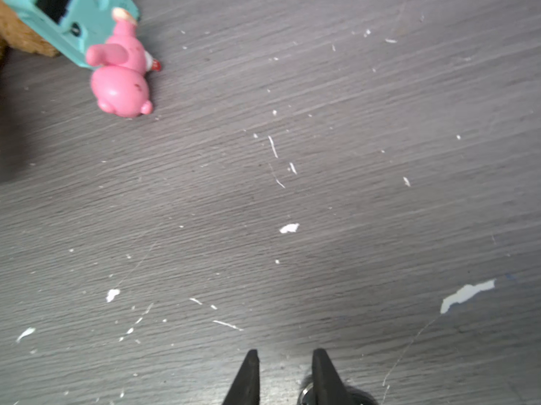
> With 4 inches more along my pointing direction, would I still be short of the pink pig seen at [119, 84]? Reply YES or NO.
YES
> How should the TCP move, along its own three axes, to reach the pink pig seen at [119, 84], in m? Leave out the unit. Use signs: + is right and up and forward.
(-0.115, 0.090, 0.134)
